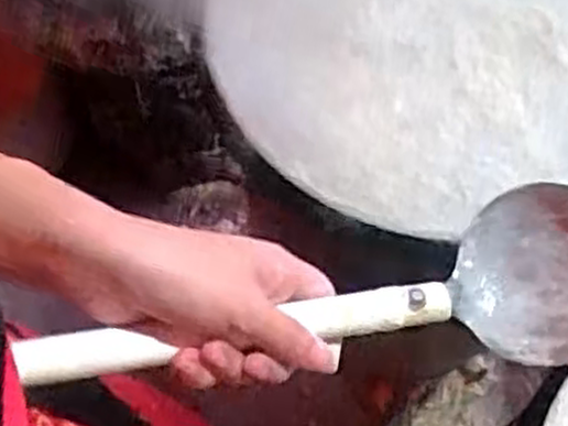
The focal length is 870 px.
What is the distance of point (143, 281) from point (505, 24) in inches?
16.62

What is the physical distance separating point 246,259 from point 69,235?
0.261 ft

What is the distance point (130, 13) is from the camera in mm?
952

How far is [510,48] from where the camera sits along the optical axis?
67.0 cm

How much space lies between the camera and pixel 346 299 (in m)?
0.443

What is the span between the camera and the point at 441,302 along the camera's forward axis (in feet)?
1.467

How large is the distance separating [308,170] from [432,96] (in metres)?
0.112

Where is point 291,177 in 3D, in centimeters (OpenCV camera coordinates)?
(0.7, -2.6, 64.0)

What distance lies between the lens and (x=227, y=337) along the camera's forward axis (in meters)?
0.407

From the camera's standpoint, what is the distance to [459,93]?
652 millimetres

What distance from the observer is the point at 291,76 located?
716 millimetres

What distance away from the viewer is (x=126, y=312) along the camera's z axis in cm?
40.5

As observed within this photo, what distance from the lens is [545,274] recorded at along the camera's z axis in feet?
1.510

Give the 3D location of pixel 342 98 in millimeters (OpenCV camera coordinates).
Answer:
(47, -88, 670)

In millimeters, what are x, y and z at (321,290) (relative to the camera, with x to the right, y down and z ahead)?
(21, 40, 452)
